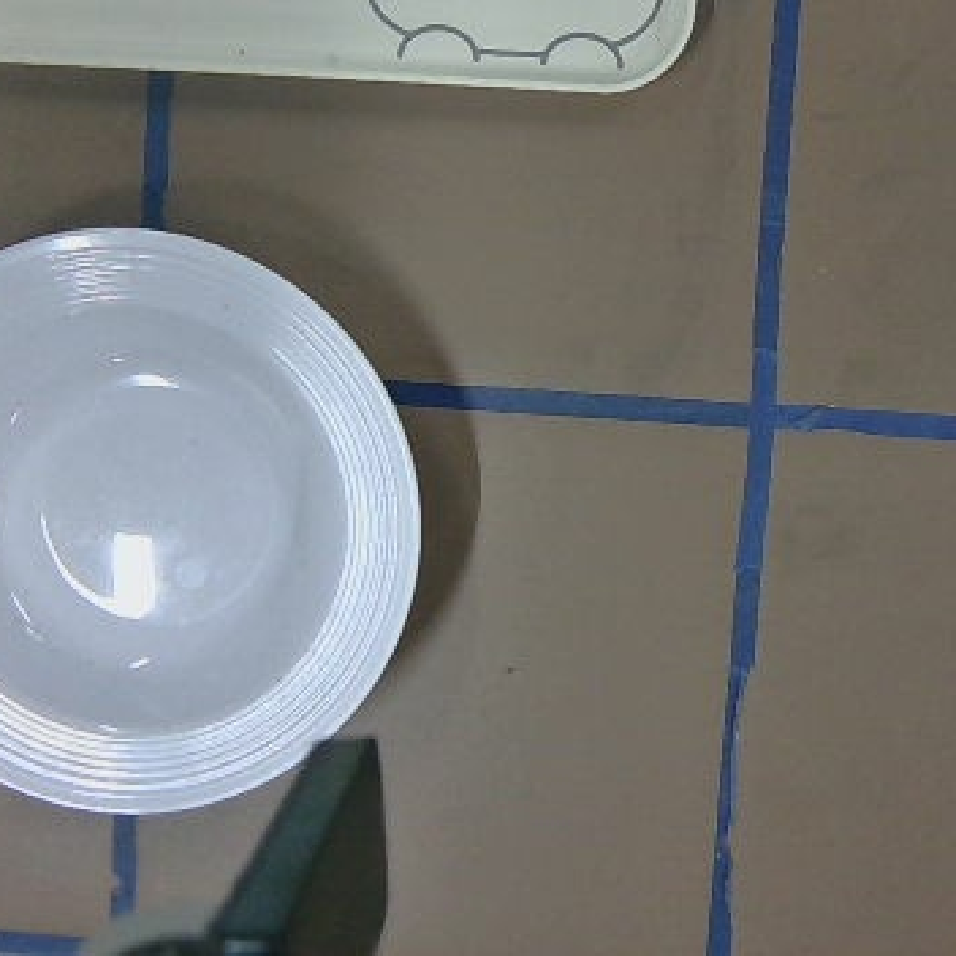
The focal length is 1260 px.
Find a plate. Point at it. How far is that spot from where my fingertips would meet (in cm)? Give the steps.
Where the fingertips would meet: at (758, 759), depth: about 16.0 cm
Plate: at (126, 495), depth: about 50.0 cm
Ahead = object depth - fingertip depth = 50.0 - 16.0 = 34.0 cm
Right of the fingertips: about -22.5 cm
Down from the fingertips: about 1.8 cm
Distance = sqrt(ahead^2 + right^2 + down^2) = sqrt(34.0^2 + (-22.5)^2 + 1.8^2) = 40.8 cm
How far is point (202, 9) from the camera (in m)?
0.492
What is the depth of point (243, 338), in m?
0.476
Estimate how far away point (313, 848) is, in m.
0.121
